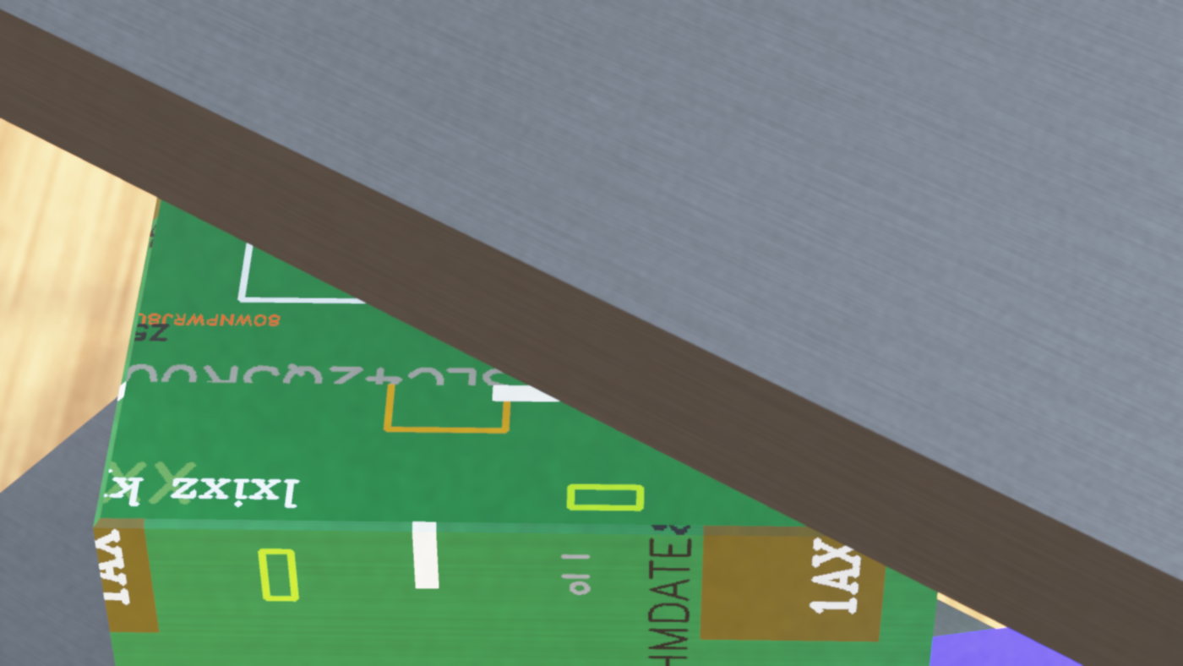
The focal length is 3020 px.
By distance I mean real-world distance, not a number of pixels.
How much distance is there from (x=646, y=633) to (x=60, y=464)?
0.262m

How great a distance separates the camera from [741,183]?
249 millimetres

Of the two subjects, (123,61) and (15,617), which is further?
(15,617)

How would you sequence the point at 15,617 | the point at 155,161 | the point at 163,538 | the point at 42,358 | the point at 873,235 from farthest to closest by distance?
the point at 42,358 → the point at 15,617 → the point at 163,538 → the point at 155,161 → the point at 873,235

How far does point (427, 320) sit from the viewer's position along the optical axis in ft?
0.834

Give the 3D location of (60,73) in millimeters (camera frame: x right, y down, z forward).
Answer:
(-47, -23, 267)

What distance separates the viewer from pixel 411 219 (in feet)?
0.813

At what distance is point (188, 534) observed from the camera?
349 millimetres

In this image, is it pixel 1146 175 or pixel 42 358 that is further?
pixel 42 358

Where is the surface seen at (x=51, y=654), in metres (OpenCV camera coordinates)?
(-0.100, 0.060, 0.560)

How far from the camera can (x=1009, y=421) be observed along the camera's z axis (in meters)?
0.228

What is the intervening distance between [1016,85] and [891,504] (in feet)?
0.151

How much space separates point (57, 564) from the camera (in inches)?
22.69

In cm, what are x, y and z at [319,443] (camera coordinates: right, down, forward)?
(-3.2, 1.3, 35.8)

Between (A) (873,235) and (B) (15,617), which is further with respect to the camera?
(B) (15,617)

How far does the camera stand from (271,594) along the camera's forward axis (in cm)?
35.6

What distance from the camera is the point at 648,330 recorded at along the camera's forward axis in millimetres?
237

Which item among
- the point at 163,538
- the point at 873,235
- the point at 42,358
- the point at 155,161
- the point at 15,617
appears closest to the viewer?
the point at 873,235

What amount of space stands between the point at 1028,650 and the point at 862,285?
0.280 m

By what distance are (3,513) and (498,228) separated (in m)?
0.360

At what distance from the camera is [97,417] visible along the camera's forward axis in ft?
1.988

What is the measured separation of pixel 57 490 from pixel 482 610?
0.251 meters

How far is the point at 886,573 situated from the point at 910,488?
125mm
